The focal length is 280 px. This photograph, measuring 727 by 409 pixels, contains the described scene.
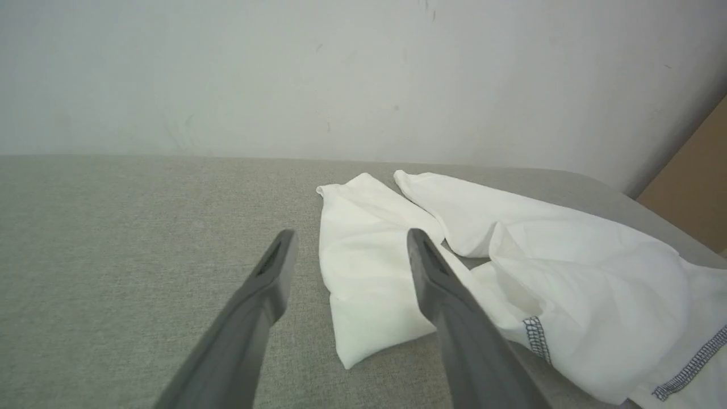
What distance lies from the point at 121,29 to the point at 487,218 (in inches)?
20.33

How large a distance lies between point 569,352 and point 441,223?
14.9 centimetres

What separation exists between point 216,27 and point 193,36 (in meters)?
0.035

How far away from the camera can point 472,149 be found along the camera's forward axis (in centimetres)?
64.2

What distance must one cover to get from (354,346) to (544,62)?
64.6 cm

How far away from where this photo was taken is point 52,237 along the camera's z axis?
0.648 ft

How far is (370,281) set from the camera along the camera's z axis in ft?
0.606

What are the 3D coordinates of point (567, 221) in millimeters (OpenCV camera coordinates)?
(195, 23, 262)

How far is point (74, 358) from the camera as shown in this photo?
0.448 ft

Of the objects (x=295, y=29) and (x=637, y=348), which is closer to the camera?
(x=637, y=348)

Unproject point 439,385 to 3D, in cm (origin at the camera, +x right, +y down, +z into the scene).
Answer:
(4.5, 10.8, 16.0)

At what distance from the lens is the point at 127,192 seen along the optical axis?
0.843 feet

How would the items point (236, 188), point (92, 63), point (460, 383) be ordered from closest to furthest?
1. point (460, 383)
2. point (236, 188)
3. point (92, 63)

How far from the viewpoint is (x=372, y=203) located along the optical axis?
0.931 ft

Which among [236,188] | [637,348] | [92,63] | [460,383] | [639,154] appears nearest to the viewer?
[460,383]

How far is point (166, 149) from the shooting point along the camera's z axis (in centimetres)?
46.9

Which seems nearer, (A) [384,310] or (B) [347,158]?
(A) [384,310]

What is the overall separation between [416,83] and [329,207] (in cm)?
35.8

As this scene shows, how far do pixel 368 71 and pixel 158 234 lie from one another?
396 mm

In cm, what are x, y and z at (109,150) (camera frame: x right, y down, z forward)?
(-40.9, -7.7, 44.7)

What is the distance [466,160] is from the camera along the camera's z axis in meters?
0.659

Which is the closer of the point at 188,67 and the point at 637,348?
the point at 637,348

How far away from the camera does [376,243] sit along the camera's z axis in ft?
0.695
